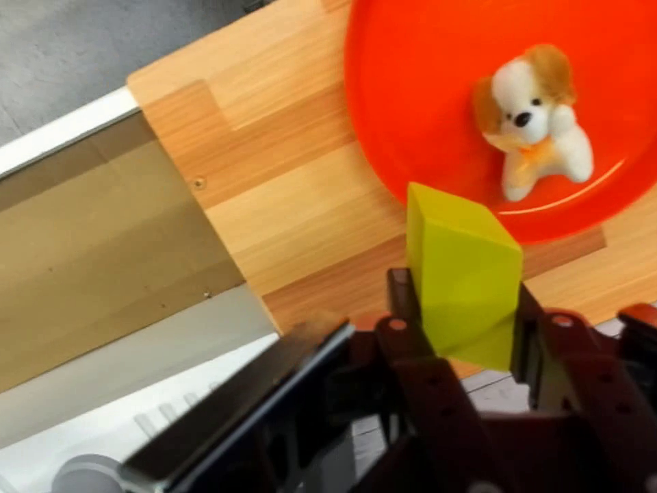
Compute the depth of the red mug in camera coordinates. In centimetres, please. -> red mug not found
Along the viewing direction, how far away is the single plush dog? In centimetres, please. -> 21.8 centimeters
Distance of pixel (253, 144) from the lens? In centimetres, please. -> 26.6 centimeters
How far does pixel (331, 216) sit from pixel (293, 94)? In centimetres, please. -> 6.7 centimeters
